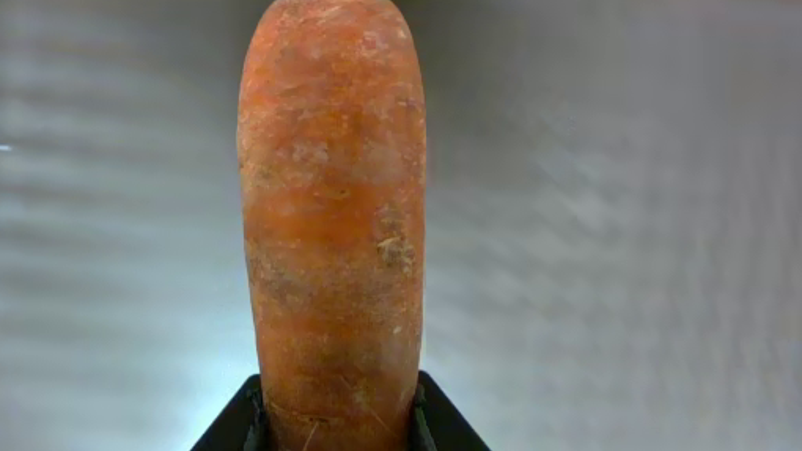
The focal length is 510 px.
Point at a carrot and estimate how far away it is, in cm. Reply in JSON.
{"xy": [331, 99], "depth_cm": 7.3}
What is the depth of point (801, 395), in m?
0.23
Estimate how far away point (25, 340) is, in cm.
19.2
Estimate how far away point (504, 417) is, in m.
0.21
